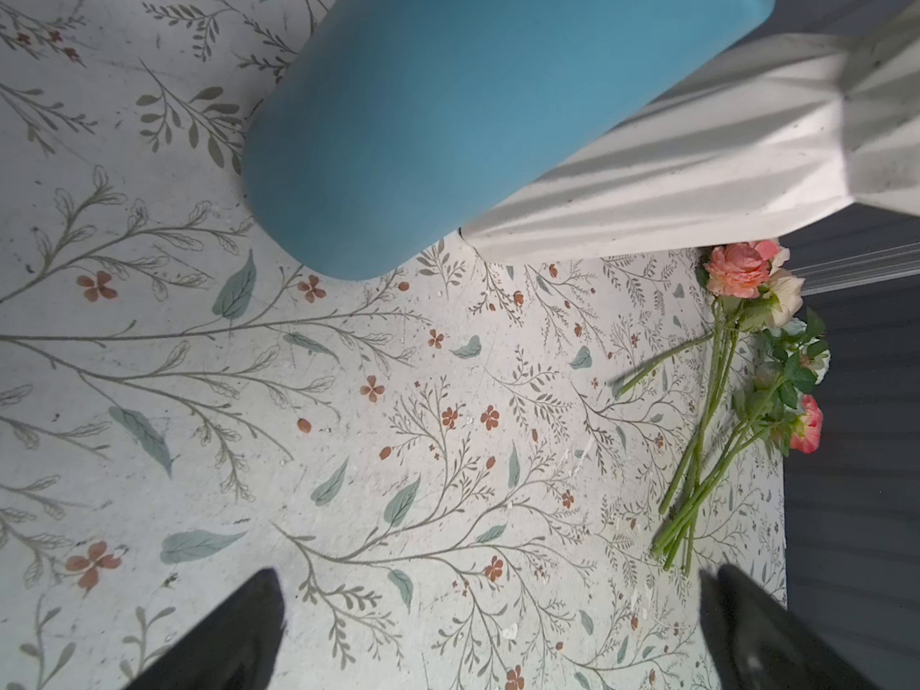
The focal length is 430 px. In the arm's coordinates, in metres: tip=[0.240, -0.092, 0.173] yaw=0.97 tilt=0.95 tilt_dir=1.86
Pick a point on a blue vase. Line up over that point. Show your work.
Blue vase: pixel (478, 105)
Where the gripper would land: (271, 512)
Error right in the picture ≈ 0.001 m
Error up in the picture ≈ 0.119 m
Picture right, in the arm's axes = (cos(yaw), sin(yaw)) = (cos(0.97), sin(0.97)) = (0.565, 0.825)
Picture up, in the arm's axes = (-sin(yaw), cos(yaw)) = (-0.825, 0.565)
Move = error right × picture right + error up × picture up = 0.001 × (0.565, 0.825) + 0.119 × (-0.825, 0.565) = (-0.098, 0.068) m
Target = tip + move = (0.240, -0.092) + (-0.098, 0.068) = (0.142, -0.024) m
Distance to move = √((-0.098)² + 0.068²) = 0.119 m
Lined up to begin with (within 0.02 m)? 0.119 ≥ 0.02, so no
